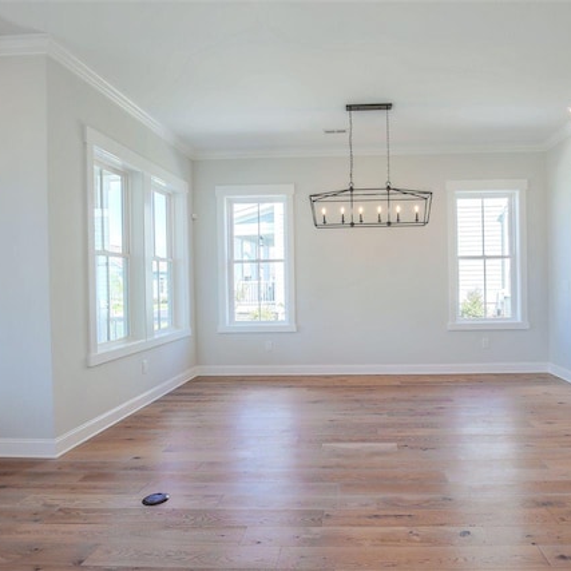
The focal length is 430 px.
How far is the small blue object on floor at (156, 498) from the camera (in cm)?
242.0
